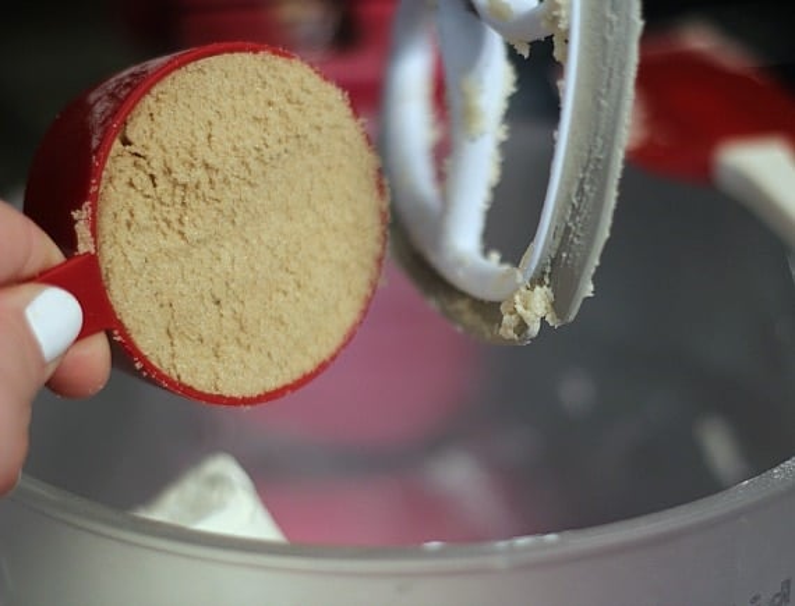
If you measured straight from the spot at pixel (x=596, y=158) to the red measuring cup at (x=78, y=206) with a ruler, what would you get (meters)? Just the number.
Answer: 0.105
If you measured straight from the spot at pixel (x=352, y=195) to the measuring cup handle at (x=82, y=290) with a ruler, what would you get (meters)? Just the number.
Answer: 0.075
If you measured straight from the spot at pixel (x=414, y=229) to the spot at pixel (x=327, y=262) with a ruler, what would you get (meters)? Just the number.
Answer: 0.044
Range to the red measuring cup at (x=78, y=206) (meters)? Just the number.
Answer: 0.352
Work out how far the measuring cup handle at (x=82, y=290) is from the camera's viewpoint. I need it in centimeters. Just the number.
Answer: 34.6
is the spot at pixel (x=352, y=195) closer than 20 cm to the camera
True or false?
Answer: false
